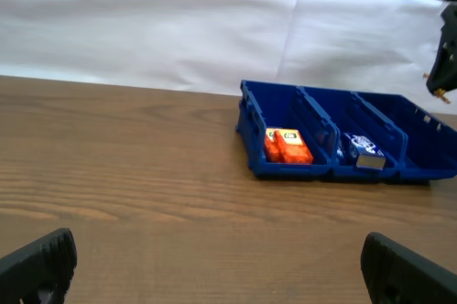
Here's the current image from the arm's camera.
end effector to the orange box seen at [295, 152] axial	27 cm.
end effector to the blue packet seen at [364, 154] axial	27 cm.
the orange box seen at [295, 152] lateral side	Right.
the blue packet seen at [364, 154] offset from gripper (L/R)	Right 18 cm.
